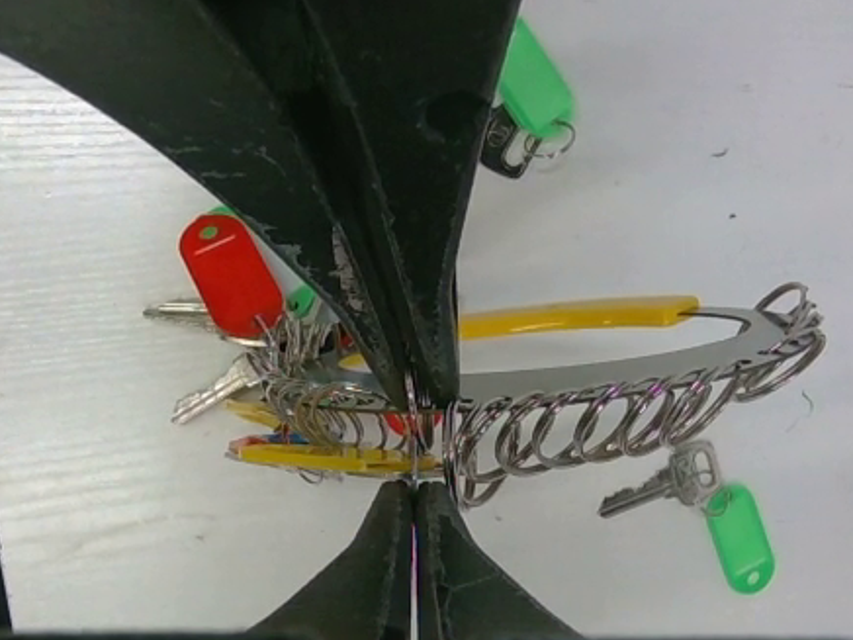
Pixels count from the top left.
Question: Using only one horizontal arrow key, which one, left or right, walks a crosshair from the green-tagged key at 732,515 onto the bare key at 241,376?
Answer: left

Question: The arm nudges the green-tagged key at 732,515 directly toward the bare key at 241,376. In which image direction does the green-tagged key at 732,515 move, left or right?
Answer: left

